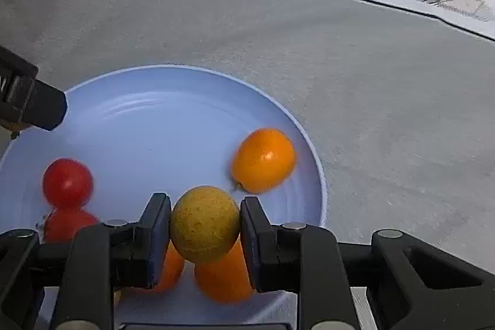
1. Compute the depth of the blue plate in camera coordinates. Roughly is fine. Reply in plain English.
Looking through the camera, the blue plate is about 0.29 m away.
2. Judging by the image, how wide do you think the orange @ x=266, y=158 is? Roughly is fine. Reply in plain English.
The orange @ x=266, y=158 is approximately 0.04 m in width.
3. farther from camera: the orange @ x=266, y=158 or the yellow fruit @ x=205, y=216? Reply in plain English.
Looking at the orange @ x=266, y=158 and the yellow fruit @ x=205, y=216, the one further back is the orange.
